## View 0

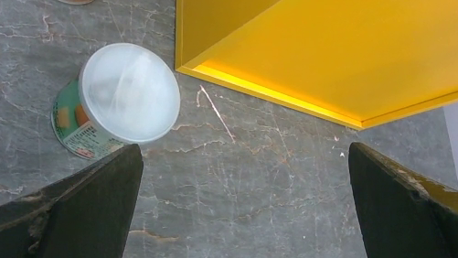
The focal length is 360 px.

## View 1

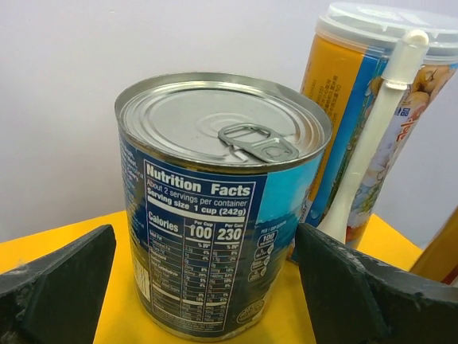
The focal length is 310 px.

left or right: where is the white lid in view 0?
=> left
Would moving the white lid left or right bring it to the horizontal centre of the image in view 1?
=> left
